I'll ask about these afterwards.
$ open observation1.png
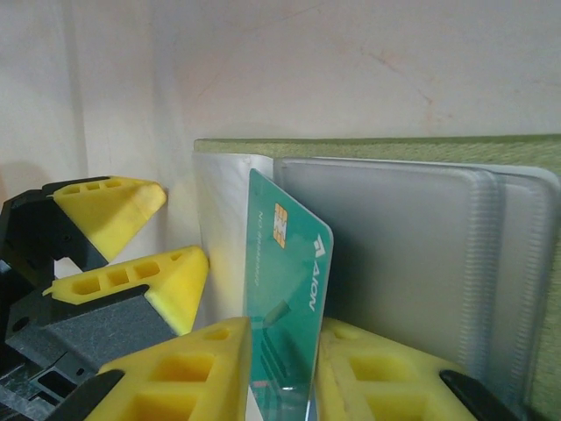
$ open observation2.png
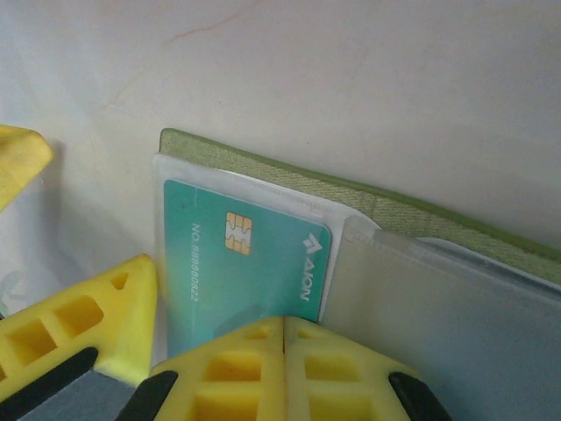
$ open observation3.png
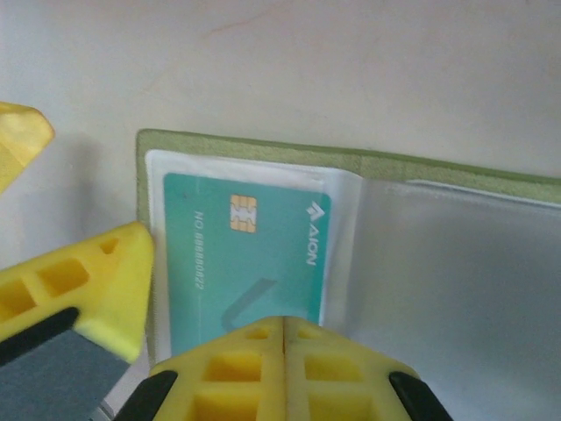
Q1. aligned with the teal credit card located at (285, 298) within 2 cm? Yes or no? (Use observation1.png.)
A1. Yes

